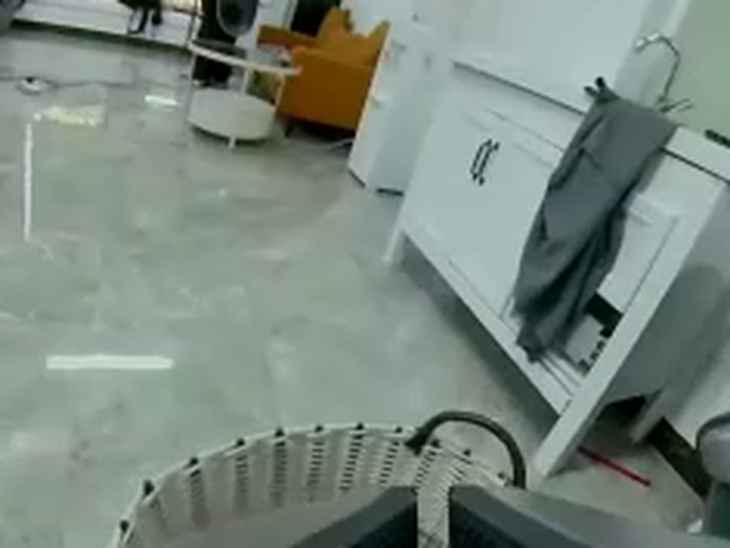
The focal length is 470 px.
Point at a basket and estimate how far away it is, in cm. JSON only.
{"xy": [323, 465], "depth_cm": 45.7}
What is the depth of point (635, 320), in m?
0.865
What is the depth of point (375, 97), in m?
2.362
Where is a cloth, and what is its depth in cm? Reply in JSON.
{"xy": [617, 140], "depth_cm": 86.7}
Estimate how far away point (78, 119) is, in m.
1.944
